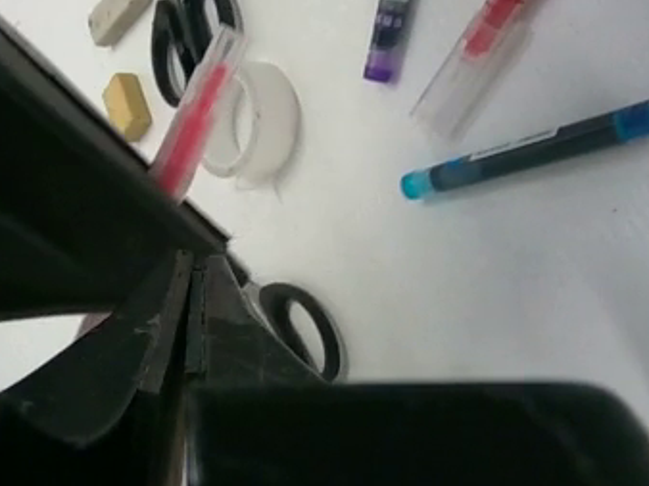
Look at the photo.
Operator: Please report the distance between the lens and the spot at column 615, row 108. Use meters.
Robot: 0.210 m, roughly.
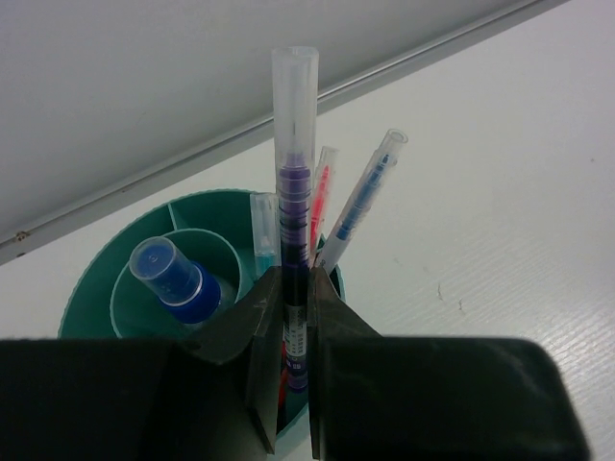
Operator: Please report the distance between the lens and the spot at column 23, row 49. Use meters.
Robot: 0.295 m, roughly.
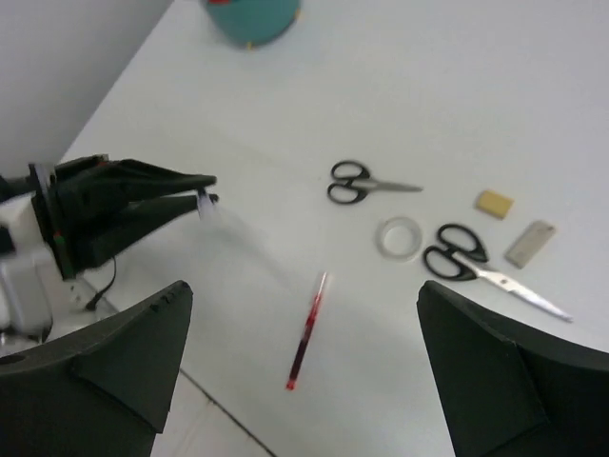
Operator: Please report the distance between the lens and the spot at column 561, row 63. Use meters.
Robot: 0.442 m, roughly.
